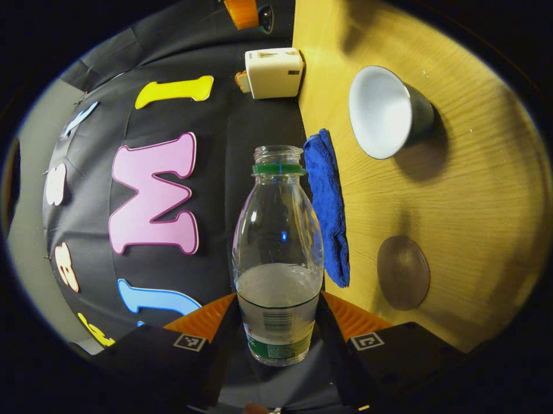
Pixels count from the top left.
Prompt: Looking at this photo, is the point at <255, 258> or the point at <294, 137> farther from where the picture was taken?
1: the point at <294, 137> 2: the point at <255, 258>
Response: 1

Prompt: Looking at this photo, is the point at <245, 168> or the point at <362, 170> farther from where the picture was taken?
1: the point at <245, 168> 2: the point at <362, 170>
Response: 1

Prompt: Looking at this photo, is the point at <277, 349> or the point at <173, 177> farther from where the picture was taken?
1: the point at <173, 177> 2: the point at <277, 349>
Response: 1

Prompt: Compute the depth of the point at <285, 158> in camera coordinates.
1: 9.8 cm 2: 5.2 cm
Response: 1

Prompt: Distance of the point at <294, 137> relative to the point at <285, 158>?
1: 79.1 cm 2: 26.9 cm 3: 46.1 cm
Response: 3

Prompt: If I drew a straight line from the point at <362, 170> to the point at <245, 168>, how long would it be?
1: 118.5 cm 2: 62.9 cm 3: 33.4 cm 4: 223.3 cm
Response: 3

